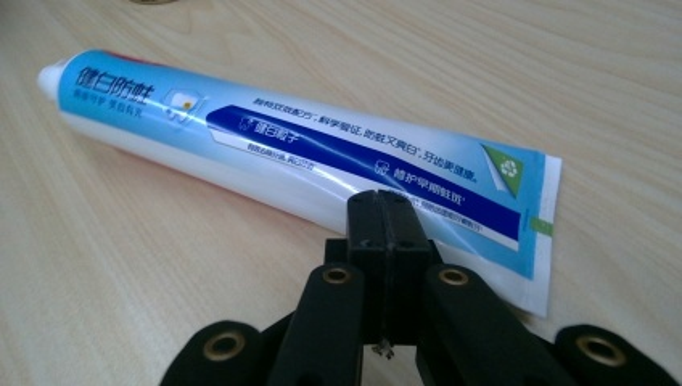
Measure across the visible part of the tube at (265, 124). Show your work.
Actual size ≈ 18.7 cm
Opposite edges: (84, 52), (550, 238)
Apparent size = √((550 − 84)² + (238 − 52)²) = 502 px
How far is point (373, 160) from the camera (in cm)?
9.5
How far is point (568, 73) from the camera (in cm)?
15.4
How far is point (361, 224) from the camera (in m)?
0.083
